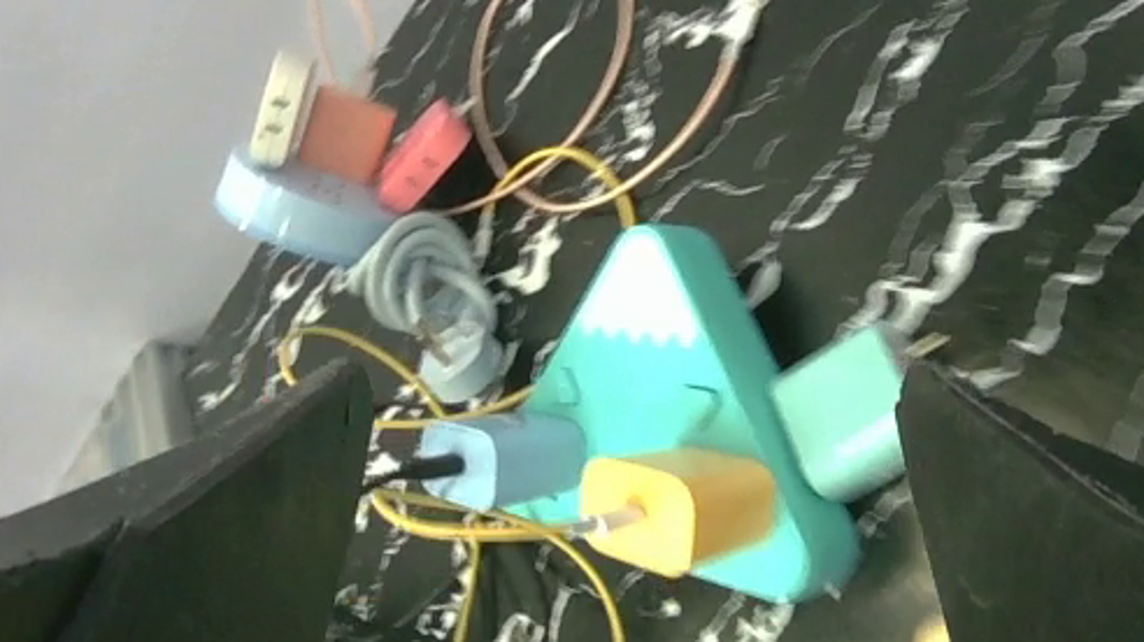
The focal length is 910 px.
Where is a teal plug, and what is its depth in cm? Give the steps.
Position in the image: (833, 398)
Edges: (818, 353), (883, 482)
Size in the image = sqrt((883 - 818)^2 + (482 - 353)^2) = 144 px
Real size ≈ 4.4 cm
Depth = focal length * real size / size in the image = 910 * 4.4 / 144 = 27.8 cm
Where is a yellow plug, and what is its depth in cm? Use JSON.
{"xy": [705, 498], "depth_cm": 25.3}
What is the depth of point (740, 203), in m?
0.362
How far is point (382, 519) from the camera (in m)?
0.462
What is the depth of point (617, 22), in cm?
44.0
